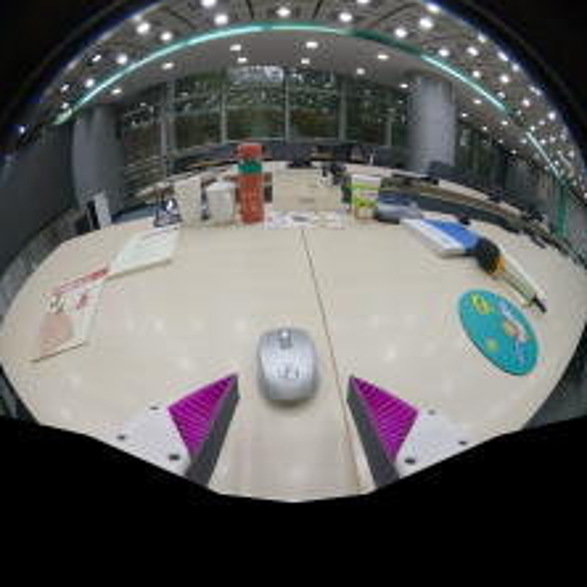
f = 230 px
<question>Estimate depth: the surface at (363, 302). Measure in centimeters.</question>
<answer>34.2 centimeters.</answer>
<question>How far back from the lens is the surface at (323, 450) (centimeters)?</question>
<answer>17.2 centimeters.</answer>
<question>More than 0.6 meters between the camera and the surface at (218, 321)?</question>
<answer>No.</answer>
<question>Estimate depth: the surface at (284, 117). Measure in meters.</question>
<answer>3.998 meters.</answer>
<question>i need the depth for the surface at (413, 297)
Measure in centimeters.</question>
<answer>35.1 centimeters.</answer>
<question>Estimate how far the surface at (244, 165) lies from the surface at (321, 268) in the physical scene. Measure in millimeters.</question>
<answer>350 millimeters.</answer>
